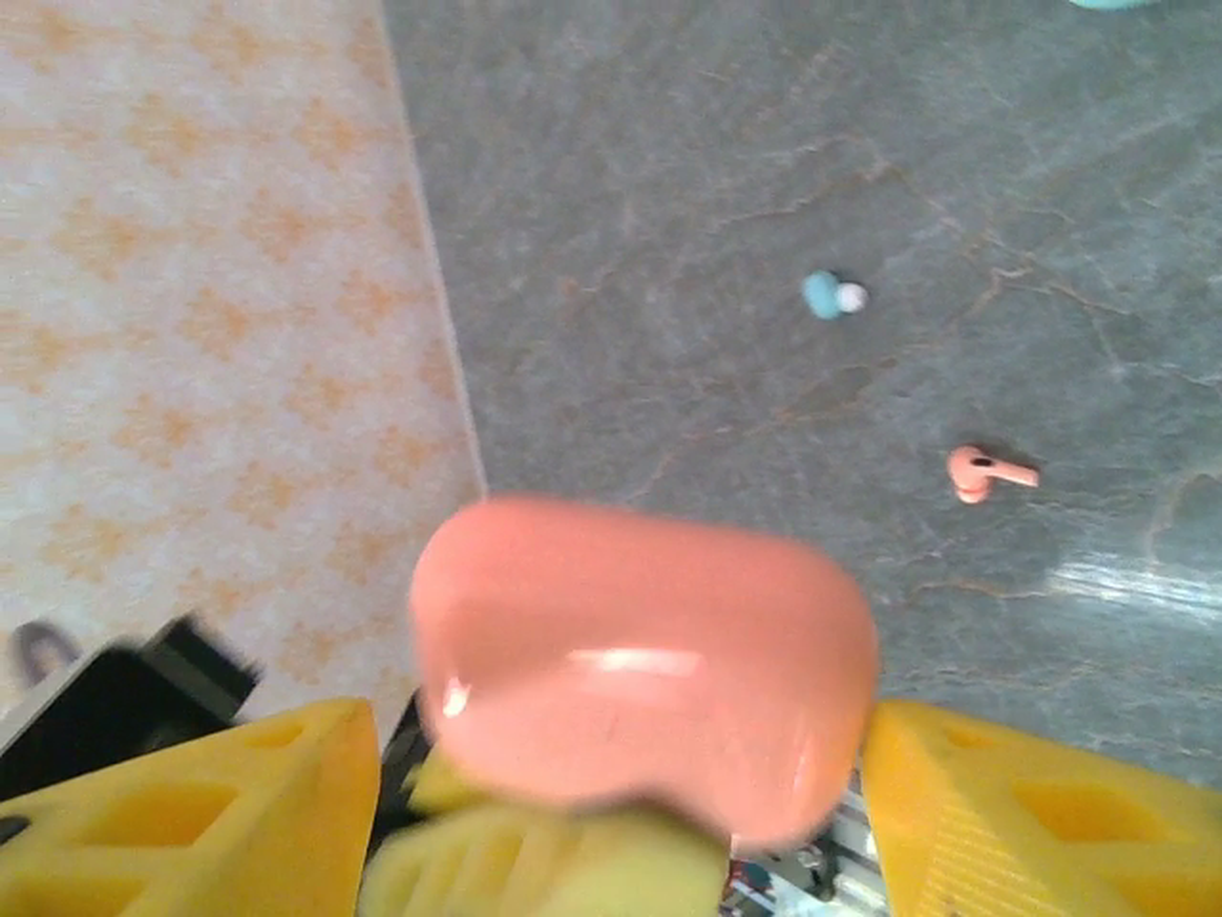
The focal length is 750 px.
Query: Planning a pinch grasp: is the salmon-pink charging case at (613, 654) narrower than the 70 mm finger gap? (yes/no)
Result: yes
Query: I need the length of the salmon-pink charging case at (613, 654). In mm, please. Number only.
Result: 57
Query: Straight-line distance, the rounded pink earbud at (974, 469) to the salmon-pink charging case at (613, 654)? In mm, please. Number only.
Result: 248
